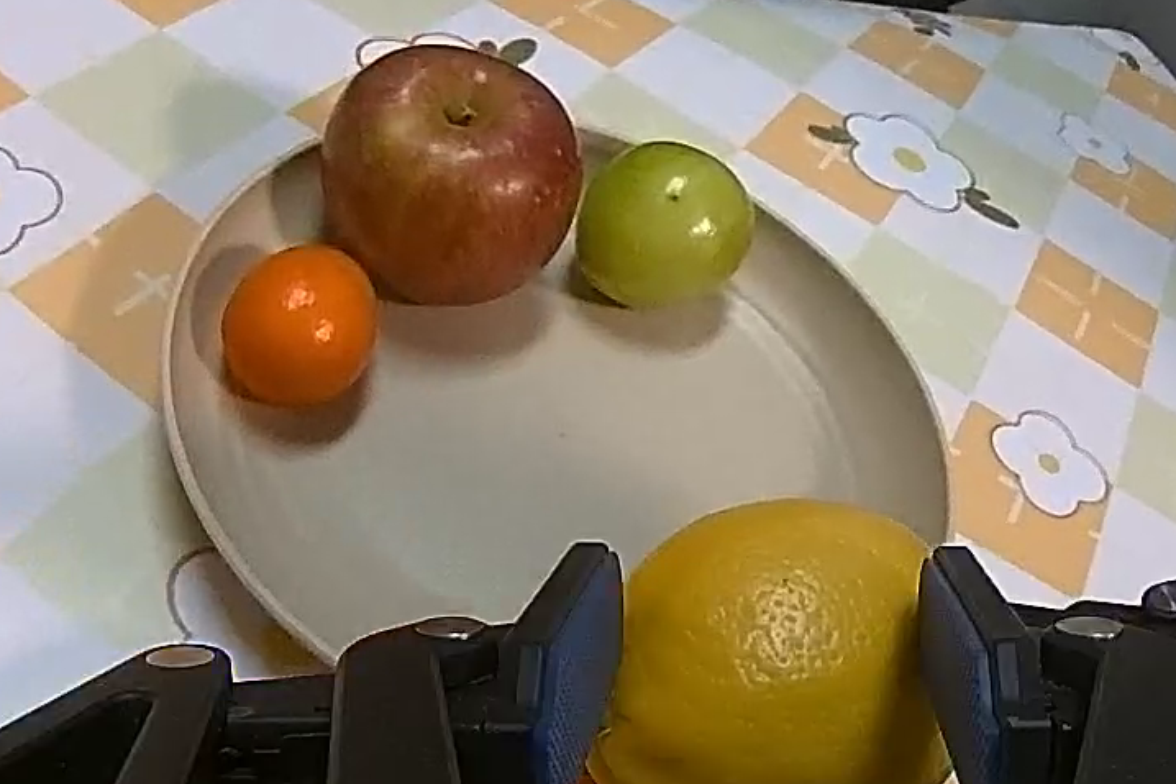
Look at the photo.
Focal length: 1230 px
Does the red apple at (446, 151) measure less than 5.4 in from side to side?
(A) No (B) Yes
B
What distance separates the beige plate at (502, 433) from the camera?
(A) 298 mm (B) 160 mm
A
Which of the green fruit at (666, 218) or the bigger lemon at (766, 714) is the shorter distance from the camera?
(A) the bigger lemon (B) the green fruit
A
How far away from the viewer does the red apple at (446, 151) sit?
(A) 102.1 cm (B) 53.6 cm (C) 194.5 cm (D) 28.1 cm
D
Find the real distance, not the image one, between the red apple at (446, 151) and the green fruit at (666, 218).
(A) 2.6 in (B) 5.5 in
A
